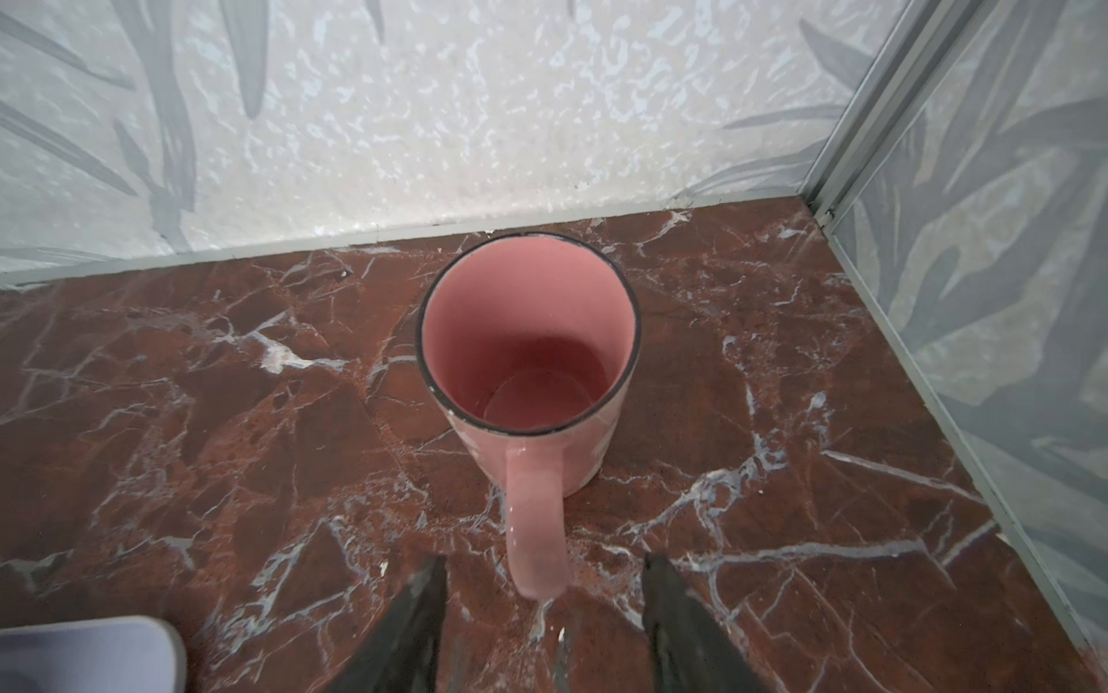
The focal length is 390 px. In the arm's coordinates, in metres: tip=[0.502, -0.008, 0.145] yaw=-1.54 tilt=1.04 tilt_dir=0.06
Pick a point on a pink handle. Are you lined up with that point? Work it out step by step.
Pink handle: at (536, 522)
Spot straight below the gripper: (541, 582)
Error right in the image ≈ -0.001 m
Error up in the image ≈ 0.015 m
Image right, in the arm's axes = (cos(yaw), sin(yaw)) = (cos(-1.54), sin(-1.54)) = (0.031, -1.000)
Image up, in the arm's axes = (-sin(yaw), cos(yaw)) = (1.000, 0.031)
Move = error right × image right + error up × image up = -0.001 × (0.031, -1.000) + 0.015 × (1.000, 0.031) = (0.015, 0.001) m
New position = tip + move = (0.502, -0.008) + (0.015, 0.001) = (0.517, -0.007) m
Length of the move = √(0.015² + 0.001²) = 0.015 m
Lined up (within 0.02 m)? 0.015 < 0.02, so yes
